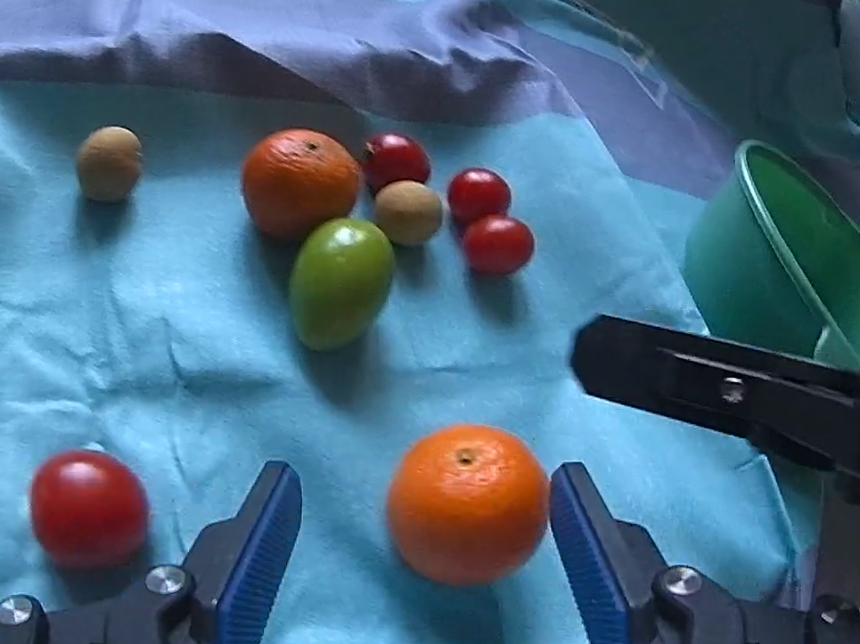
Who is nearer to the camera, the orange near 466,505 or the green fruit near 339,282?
orange
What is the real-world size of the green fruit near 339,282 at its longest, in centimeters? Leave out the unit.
4.5
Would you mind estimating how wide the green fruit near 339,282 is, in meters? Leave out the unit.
0.032
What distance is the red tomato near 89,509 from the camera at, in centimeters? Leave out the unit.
10.4
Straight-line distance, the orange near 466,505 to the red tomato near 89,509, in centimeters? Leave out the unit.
9.3
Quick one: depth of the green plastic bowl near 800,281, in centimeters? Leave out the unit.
20.1
